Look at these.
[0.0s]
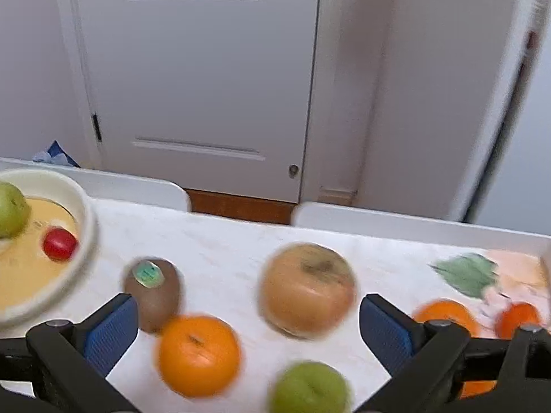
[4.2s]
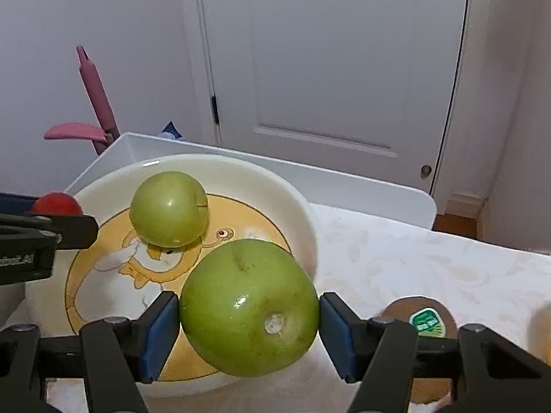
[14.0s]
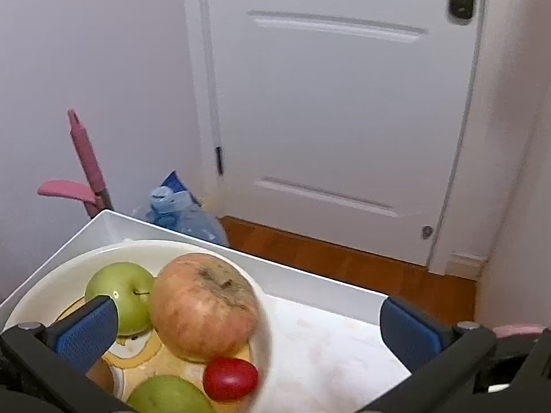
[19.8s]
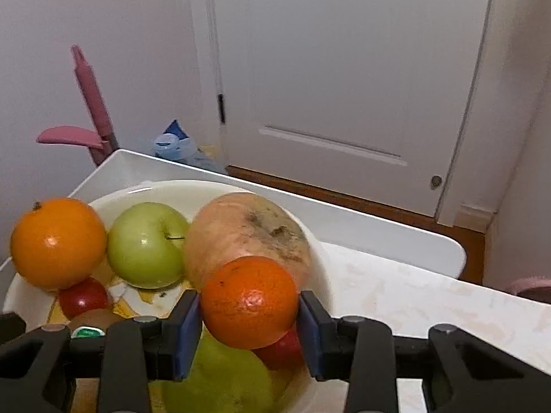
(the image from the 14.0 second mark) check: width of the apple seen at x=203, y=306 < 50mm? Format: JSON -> {"result": false}
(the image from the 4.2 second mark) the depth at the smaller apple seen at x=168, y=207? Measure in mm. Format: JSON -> {"result_mm": 277}
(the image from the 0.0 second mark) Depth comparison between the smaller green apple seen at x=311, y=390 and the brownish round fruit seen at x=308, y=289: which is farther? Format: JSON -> {"result": "brownish round fruit"}
